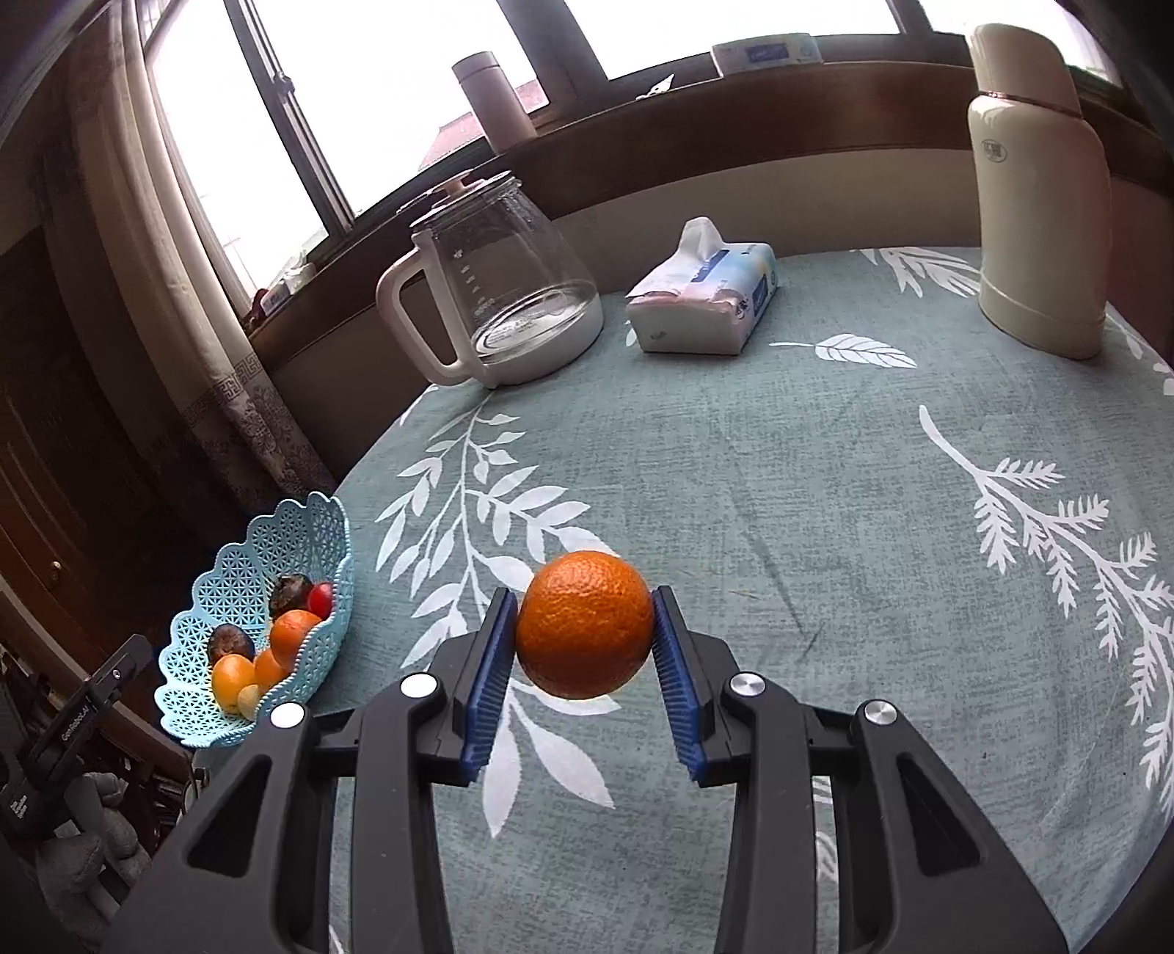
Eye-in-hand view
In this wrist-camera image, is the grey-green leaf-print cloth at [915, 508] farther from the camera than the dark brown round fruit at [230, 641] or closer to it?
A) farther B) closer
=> B
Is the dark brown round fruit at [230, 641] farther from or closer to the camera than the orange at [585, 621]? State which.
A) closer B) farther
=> B
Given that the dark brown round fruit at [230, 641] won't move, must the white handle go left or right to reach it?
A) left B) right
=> A
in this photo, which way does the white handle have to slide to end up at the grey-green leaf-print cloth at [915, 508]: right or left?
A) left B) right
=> B
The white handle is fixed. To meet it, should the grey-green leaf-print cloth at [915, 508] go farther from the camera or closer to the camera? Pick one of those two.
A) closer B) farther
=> B
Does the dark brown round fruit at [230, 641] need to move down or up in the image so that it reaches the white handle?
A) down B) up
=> B
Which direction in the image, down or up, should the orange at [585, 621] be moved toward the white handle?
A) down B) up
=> B
